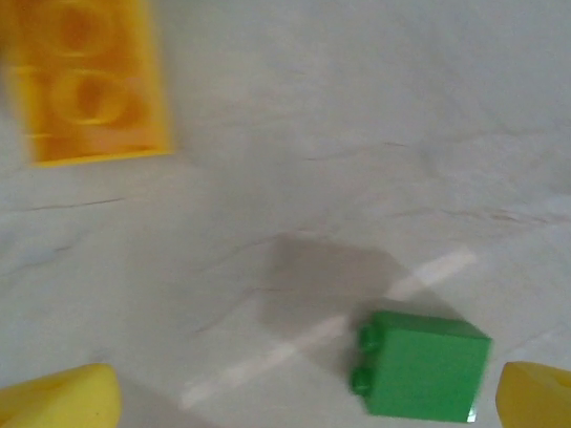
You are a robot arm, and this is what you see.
> Suppose a gust pushed the loose green lego seen at (421, 365) leftward in the camera's view. Would that bring it nearer to the yellow plate lego seen at (86, 77) side to side?
A) no B) yes
B) yes
> If you walked around to the far side and faced the camera, would the loose green lego seen at (421, 365) be on your right or left relative to the yellow plate lego seen at (86, 77)?
A) left B) right
A) left
